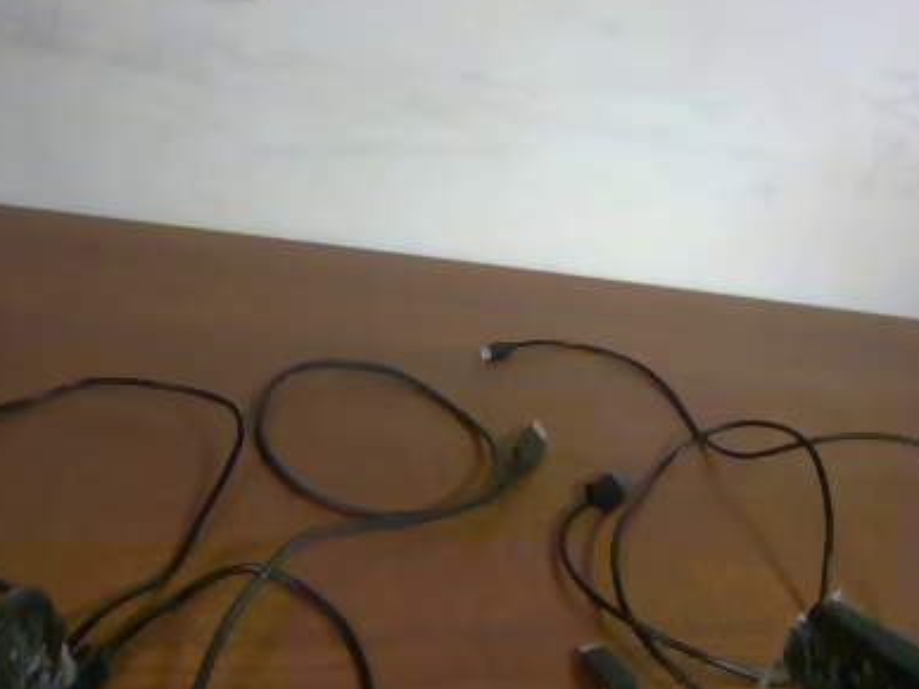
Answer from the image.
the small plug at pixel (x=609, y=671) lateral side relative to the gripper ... right
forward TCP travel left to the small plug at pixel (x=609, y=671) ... 15 centimeters
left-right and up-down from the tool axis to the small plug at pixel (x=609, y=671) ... 7 centimeters right / 17 centimeters down
